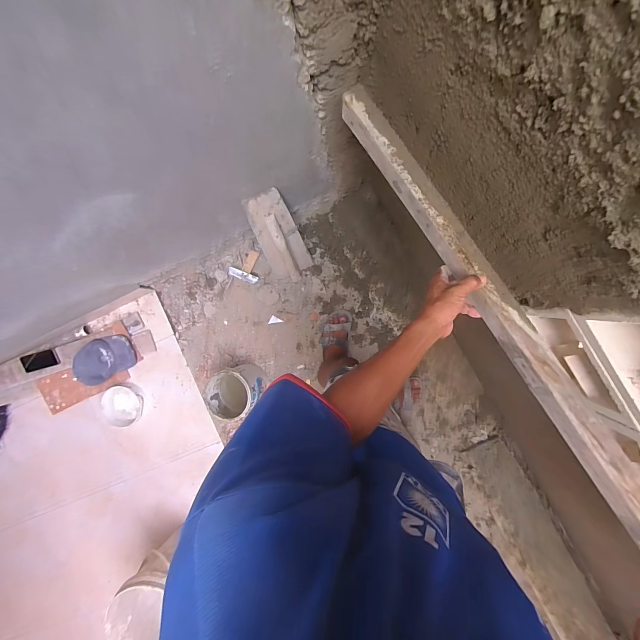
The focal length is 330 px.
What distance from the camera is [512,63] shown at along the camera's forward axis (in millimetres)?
319

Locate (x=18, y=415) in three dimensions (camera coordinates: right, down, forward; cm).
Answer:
(-125.8, 40.0, 139.1)

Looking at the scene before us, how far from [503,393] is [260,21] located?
1242mm

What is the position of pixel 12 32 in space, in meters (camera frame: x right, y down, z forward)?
(-0.320, -0.299, 0.346)

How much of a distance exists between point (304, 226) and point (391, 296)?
0.428m

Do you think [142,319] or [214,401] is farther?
[142,319]

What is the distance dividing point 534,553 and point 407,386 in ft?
2.424

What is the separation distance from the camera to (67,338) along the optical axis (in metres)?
1.365

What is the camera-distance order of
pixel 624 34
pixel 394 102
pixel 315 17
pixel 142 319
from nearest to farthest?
pixel 624 34, pixel 315 17, pixel 394 102, pixel 142 319

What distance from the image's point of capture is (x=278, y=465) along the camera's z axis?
0.777 ft

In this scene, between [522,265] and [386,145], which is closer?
[522,265]

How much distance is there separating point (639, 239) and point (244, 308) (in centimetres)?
120.5

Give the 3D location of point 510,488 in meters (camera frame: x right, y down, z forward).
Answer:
(0.677, 0.596, 1.183)

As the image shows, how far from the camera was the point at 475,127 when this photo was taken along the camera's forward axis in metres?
0.432

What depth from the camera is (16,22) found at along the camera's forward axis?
0.341 metres

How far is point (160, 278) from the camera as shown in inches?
50.59

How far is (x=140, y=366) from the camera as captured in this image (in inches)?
54.17

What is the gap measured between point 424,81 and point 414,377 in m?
0.976

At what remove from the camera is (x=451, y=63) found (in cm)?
40.6

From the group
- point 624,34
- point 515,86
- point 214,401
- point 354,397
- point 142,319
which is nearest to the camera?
point 624,34

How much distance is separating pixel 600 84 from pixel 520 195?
0.175 m

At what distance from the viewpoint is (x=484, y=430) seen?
1237 millimetres

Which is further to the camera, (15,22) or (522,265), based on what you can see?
(522,265)
